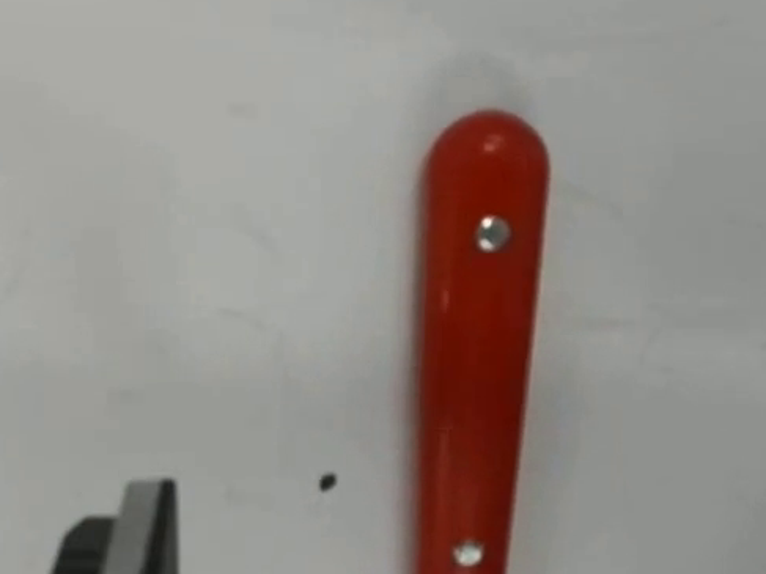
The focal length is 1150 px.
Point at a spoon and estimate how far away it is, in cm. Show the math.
Position in the image: (475, 393)
Edges: (414, 446), (519, 454)
Span in pixels = sqrt((519 - 414)^2 + (454 - 446)^2) = 105 px
Physical span ≈ 1.6 cm
Distance = focal length * physical span / span in pixels = 1150 * 1.6 / 105 = 17.5 cm
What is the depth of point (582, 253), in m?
0.176
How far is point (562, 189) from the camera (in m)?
0.173
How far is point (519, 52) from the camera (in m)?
0.167
